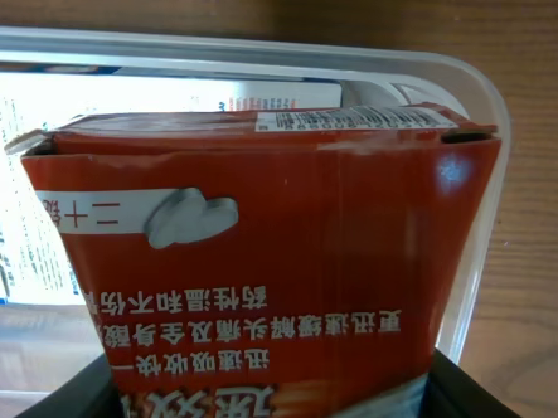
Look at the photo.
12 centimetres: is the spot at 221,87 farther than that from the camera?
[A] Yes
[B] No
[A] Yes
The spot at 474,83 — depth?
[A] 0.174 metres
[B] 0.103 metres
[A] 0.174 metres
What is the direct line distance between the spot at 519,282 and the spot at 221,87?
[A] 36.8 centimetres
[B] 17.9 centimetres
[B] 17.9 centimetres
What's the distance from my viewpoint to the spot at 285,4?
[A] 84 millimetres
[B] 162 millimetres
[B] 162 millimetres
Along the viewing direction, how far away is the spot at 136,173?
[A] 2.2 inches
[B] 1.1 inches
[A] 2.2 inches
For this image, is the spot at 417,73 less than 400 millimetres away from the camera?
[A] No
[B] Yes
[B] Yes
